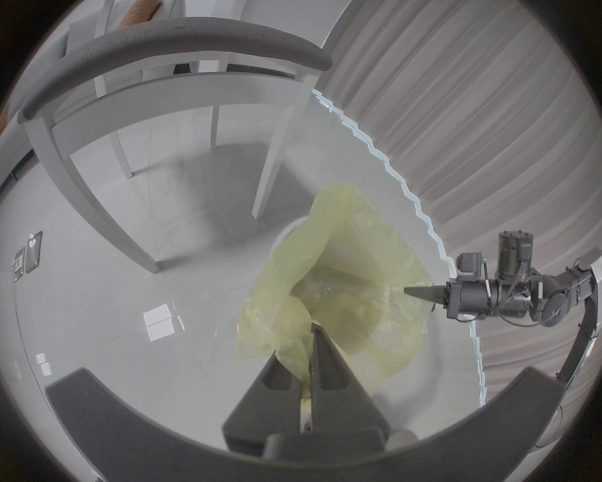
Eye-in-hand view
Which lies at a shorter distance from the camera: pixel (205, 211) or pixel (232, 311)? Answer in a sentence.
It's pixel (232, 311).

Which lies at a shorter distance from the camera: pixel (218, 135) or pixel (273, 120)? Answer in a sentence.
It's pixel (218, 135).

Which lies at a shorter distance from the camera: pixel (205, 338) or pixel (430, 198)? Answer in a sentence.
It's pixel (205, 338).

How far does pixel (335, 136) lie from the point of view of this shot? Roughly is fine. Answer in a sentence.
That's 1.02 m.

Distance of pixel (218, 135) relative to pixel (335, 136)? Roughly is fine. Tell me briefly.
roughly 0.79 m

